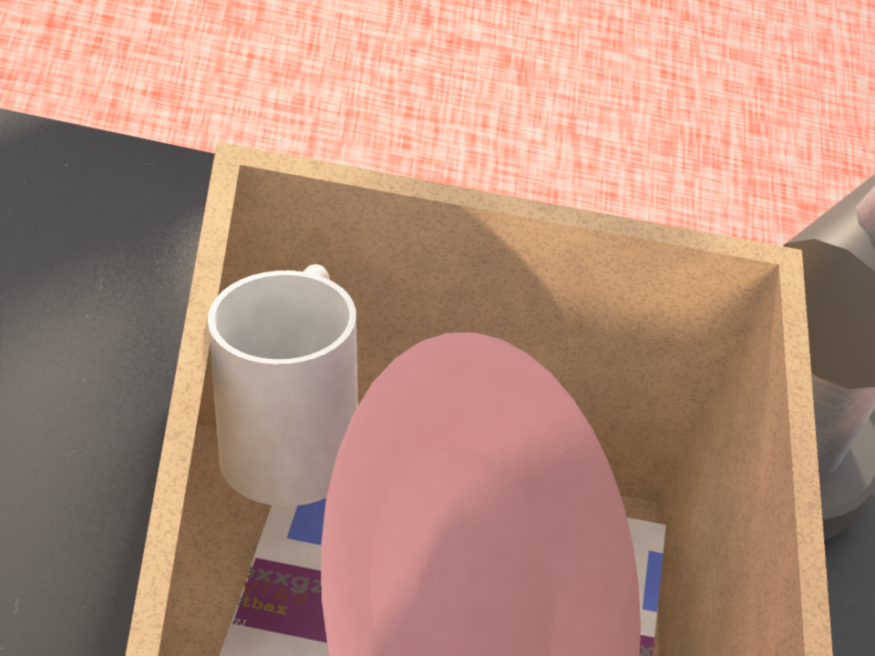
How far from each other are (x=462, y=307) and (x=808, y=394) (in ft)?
0.63

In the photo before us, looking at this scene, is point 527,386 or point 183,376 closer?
point 183,376

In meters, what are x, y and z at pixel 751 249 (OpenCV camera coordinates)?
(0.159, -0.040, 1.028)

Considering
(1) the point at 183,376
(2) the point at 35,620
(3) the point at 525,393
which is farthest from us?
(2) the point at 35,620

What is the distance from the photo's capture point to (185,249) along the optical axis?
1.24 metres

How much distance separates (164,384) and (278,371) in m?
0.28

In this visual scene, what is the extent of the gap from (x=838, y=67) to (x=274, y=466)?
64.29 inches

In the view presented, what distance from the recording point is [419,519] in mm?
905

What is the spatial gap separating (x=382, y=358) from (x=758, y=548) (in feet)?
0.79

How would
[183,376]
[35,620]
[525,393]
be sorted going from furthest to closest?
[35,620]
[525,393]
[183,376]

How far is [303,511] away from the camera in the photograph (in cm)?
108.6

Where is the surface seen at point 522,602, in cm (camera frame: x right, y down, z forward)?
(4.0, 12.9, 95.6)

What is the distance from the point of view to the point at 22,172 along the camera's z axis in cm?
125.2

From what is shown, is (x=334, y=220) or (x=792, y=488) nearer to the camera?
(x=792, y=488)

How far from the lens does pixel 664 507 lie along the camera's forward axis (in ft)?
3.83

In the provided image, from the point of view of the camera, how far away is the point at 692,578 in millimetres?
1084

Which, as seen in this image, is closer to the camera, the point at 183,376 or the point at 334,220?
the point at 183,376

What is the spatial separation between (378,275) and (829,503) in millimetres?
313

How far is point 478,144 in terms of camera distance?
222.7 cm

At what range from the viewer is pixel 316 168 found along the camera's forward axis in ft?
3.29

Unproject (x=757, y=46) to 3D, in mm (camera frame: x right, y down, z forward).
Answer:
(382, -336, 2426)

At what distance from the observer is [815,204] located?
2277 millimetres

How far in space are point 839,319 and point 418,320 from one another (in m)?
0.22
